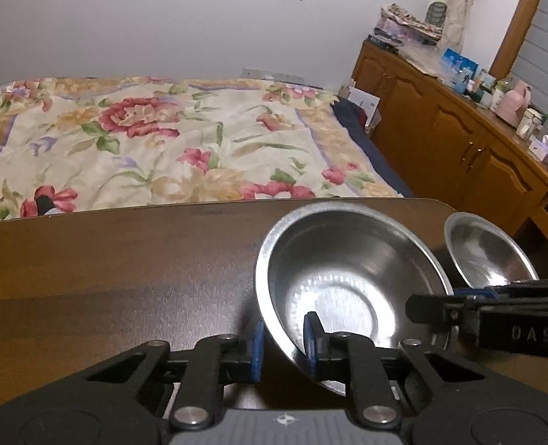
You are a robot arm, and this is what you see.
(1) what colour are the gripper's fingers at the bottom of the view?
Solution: black
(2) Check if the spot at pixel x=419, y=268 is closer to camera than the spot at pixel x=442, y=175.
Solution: Yes
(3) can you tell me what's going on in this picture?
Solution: a black gripper is by a tilted shiny metal bowl on a dark wooden surface, with another metal container to the right, and flowery fabric and a cluttered wooden cabinet behind.
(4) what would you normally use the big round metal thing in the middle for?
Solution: holding or mixing food
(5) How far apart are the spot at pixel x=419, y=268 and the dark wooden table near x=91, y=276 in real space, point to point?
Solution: 0.222 metres
